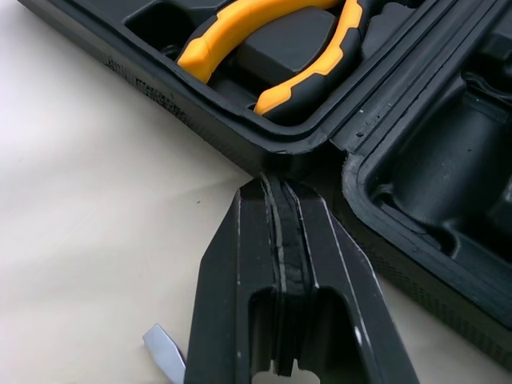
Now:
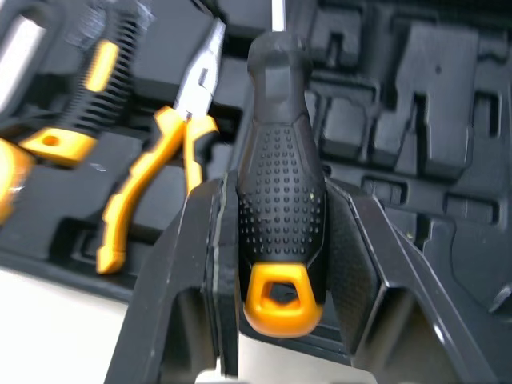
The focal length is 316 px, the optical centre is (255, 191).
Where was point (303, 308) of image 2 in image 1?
moved
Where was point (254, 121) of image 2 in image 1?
moved
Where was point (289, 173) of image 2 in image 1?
moved
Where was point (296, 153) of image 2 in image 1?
moved
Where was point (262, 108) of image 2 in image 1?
moved
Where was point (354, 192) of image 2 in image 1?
on the gripper
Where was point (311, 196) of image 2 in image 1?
moved
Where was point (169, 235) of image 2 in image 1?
on the gripper
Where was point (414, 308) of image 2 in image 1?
on the gripper
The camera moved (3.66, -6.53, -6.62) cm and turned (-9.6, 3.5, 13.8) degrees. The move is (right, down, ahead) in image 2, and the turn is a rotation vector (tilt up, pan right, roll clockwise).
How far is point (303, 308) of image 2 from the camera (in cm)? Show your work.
Match in image 1: it moved, so can't triangulate
Estimated depth: about 7.1 cm
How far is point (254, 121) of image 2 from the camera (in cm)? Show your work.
Match in image 1: it moved, so can't triangulate
Estimated depth: about 9.0 cm
